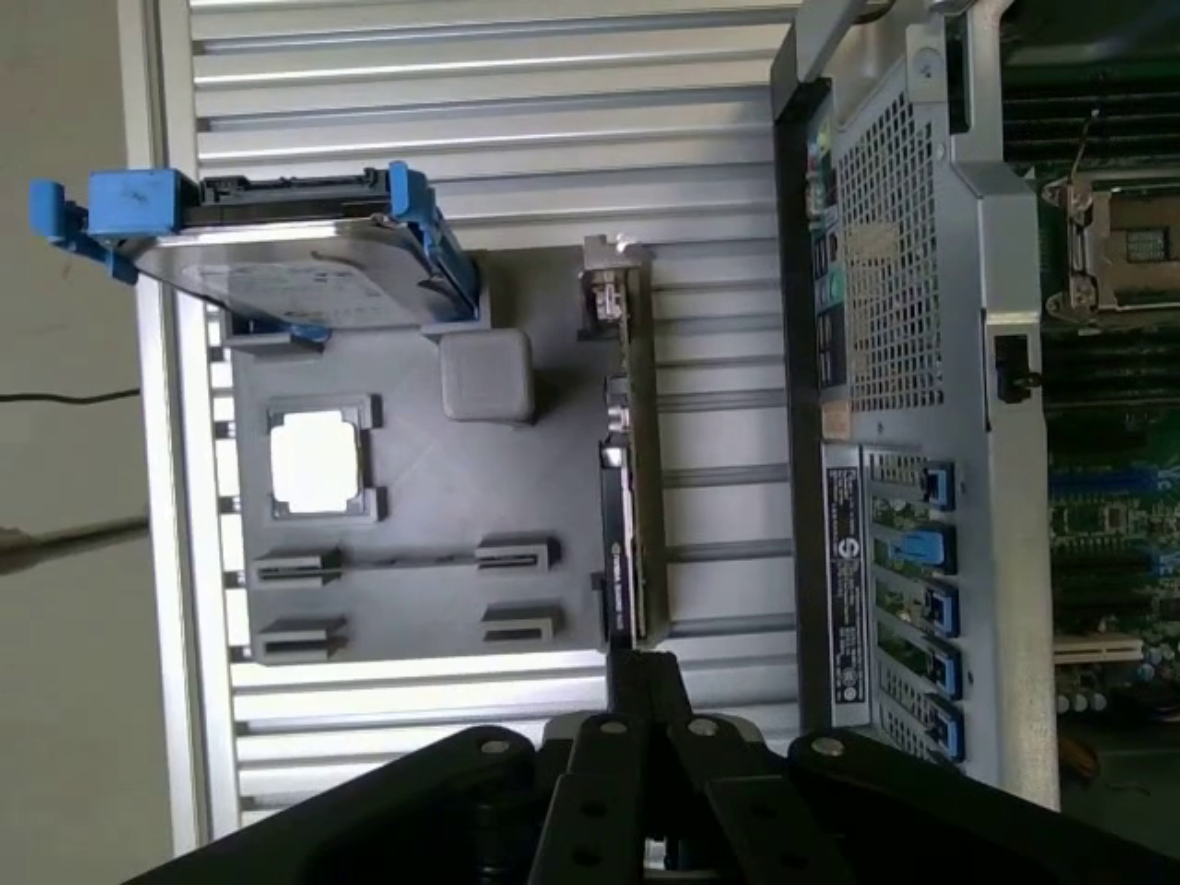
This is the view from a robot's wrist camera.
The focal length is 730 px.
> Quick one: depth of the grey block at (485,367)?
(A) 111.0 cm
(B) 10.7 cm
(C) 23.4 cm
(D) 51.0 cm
C
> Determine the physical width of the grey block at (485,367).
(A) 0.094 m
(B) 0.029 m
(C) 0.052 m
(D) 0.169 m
B
